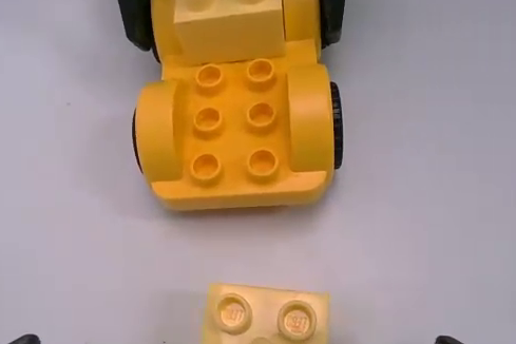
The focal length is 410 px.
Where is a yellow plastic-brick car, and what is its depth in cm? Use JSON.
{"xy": [239, 127], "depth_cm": 12.5}
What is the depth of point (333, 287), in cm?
12.4
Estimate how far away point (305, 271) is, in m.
0.127
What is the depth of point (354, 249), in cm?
12.7
